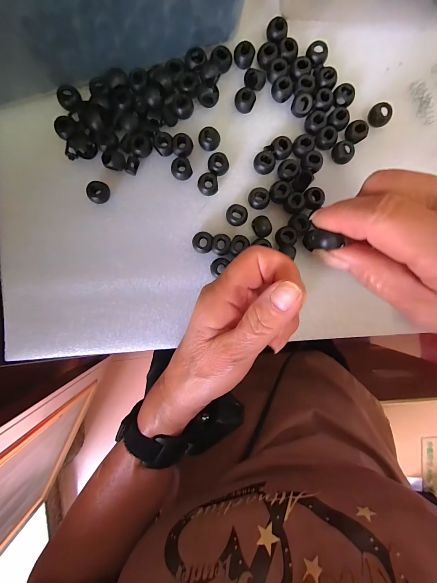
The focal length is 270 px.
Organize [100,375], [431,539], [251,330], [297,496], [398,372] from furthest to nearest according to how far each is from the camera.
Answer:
[100,375], [398,372], [297,496], [431,539], [251,330]

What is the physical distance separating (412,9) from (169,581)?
519 millimetres

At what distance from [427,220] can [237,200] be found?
161mm

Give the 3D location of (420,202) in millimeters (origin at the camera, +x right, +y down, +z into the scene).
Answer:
(93, -41, 124)

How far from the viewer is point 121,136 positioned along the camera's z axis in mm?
243

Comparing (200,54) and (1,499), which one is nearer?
(200,54)

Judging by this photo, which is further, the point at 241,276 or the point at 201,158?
the point at 201,158

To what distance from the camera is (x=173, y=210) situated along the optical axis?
0.820ft

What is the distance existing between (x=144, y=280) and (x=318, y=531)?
24.1 cm

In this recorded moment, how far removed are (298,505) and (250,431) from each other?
114 mm

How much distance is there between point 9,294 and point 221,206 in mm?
238

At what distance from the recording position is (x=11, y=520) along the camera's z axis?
42.37 inches

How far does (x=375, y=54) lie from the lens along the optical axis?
0.841 feet

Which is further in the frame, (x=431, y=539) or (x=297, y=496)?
(x=297, y=496)

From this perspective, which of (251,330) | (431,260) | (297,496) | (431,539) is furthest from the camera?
(297,496)

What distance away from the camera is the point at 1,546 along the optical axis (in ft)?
3.543

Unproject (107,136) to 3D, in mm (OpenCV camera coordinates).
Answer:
(-100, -140, 242)

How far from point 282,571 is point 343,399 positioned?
0.832 ft

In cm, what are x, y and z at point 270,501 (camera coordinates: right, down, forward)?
(4.3, 17.3, 22.2)

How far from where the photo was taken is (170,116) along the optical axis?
247 mm

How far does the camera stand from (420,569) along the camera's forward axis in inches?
6.61

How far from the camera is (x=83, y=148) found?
246 millimetres

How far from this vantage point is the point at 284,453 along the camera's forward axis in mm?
297
